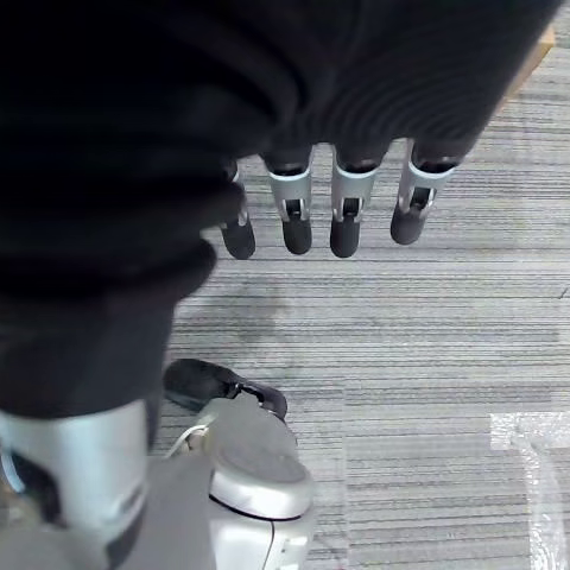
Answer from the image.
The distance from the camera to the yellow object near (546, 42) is 50.0 cm.
